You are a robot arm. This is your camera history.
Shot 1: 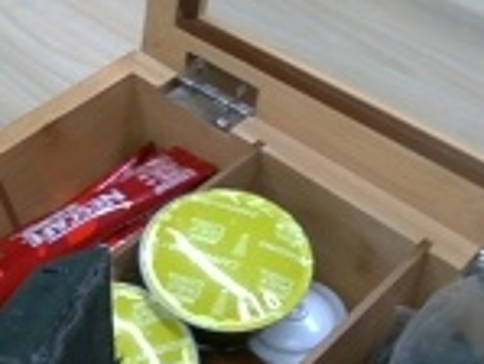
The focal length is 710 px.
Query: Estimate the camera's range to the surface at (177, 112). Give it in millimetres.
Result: Approximately 278 mm
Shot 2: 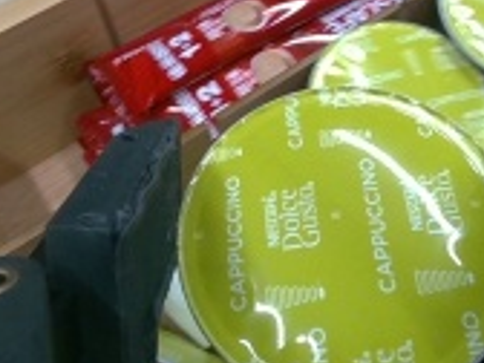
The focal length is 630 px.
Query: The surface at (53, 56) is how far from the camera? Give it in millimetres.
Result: Approximately 210 mm
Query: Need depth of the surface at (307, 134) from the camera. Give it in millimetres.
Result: Approximately 87 mm
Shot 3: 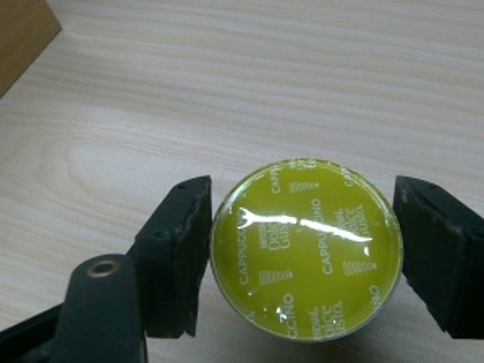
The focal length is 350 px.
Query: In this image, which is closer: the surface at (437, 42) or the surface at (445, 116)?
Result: The surface at (445, 116)
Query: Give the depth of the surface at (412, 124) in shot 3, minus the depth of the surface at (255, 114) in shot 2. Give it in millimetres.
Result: 74 mm
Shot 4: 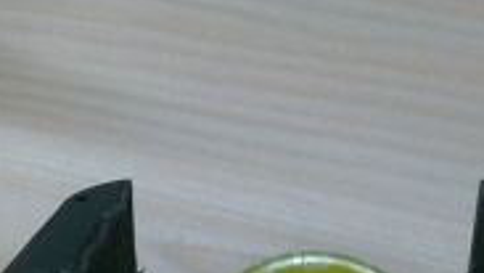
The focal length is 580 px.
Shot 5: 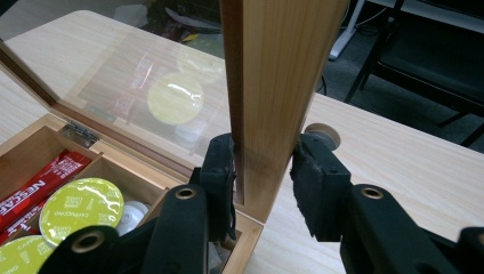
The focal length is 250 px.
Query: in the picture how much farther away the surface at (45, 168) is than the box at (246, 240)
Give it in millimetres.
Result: Approximately 60 mm
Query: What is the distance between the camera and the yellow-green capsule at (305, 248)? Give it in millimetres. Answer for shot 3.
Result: Approximately 80 mm
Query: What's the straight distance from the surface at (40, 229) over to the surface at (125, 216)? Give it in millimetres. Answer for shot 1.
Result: Approximately 30 mm
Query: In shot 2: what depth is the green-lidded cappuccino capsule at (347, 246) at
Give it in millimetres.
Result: Approximately 80 mm
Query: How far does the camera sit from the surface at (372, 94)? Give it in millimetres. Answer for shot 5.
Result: Approximately 1386 mm
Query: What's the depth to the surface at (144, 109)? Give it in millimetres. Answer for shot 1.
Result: Approximately 295 mm
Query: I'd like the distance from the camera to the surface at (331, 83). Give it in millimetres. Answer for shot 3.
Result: Approximately 182 mm
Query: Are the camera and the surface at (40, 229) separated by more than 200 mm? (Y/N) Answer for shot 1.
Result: Y
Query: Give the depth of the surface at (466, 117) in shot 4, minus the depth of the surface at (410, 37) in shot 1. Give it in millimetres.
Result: -228 mm
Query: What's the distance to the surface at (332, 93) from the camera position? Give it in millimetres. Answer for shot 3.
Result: Approximately 178 mm
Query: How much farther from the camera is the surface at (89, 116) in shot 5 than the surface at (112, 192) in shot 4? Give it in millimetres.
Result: 128 mm
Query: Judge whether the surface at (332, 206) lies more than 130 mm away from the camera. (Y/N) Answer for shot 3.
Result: N
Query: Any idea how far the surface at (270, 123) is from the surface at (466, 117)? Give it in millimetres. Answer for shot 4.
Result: Approximately 67 mm
